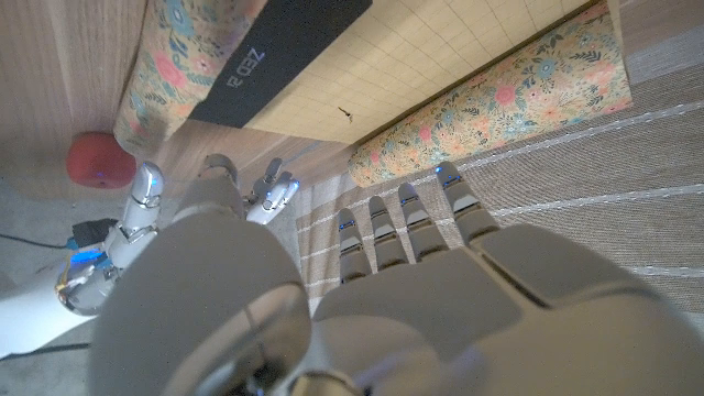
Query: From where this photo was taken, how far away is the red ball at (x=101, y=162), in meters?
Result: 0.370 m
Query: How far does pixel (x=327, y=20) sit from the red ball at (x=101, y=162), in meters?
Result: 0.413 m
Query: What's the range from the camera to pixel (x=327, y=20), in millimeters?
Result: 169 mm
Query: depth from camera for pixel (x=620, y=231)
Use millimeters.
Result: 398 mm
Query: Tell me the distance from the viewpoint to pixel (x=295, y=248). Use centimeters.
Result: 113.3 cm
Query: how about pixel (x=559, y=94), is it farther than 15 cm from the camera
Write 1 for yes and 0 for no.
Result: 1
